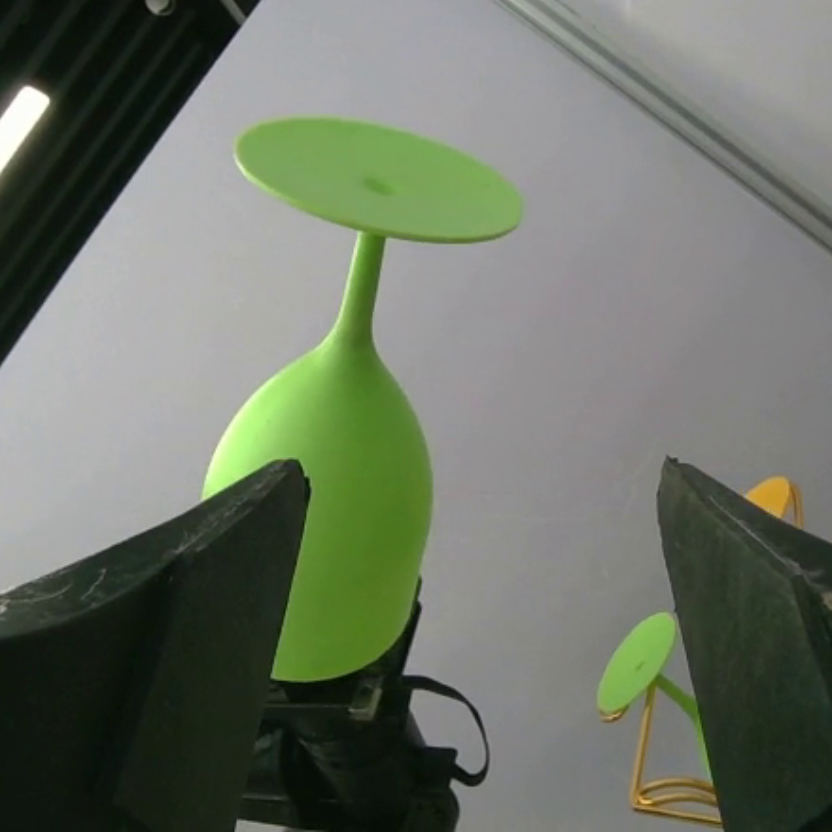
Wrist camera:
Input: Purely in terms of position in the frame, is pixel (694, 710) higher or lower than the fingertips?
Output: Lower.
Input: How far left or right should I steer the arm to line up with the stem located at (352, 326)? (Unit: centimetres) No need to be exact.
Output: 4 left
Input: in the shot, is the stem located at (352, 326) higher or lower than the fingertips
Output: Higher.
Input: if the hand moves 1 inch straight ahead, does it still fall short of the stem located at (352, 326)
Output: Yes.
